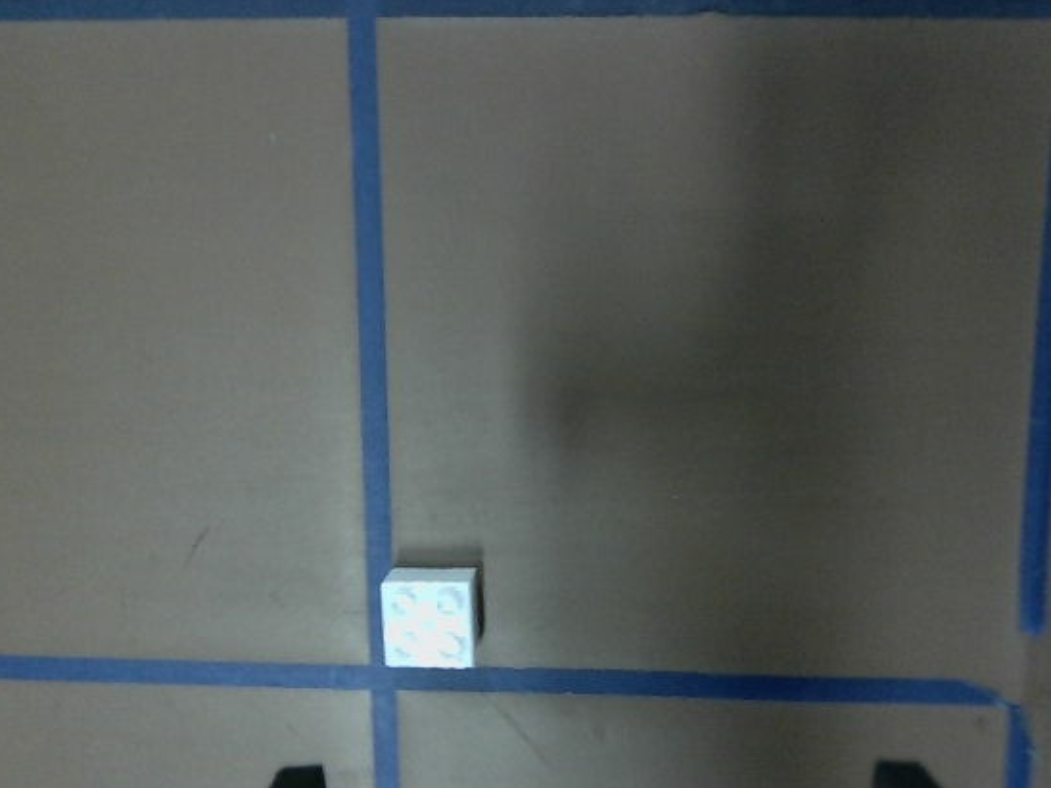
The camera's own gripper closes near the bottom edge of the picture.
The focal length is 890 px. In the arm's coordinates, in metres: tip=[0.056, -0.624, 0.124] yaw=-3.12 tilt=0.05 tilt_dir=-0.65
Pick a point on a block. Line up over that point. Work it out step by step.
Block: pixel (428, 604)
Spot straight below the gripper: (588, 568)
Offset right in the image ≈ -0.058 m
Offset up in the image ≈ -0.009 m
Image right, in the arm's axes = (cos(yaw), sin(yaw)) = (cos(-3.12), sin(-3.12)) = (-1.000, -0.022)
Image up, in the arm's axes = (-sin(yaw), cos(yaw)) = (0.022, -1.000)
Move = offset right × image right + offset up × image up = -0.058 × (-1.000, -0.022) + (-0.009) × (0.022, -1.000) = (0.058, 0.010) m
New position = tip + move = (0.056, -0.624) + (0.058, 0.010) = (0.114, -0.614) m
Distance to move = √(0.058² + 0.010²) = 0.059 m
Lined up before the move (within 0.02 m)? 0.059 ≥ 0.02, so no
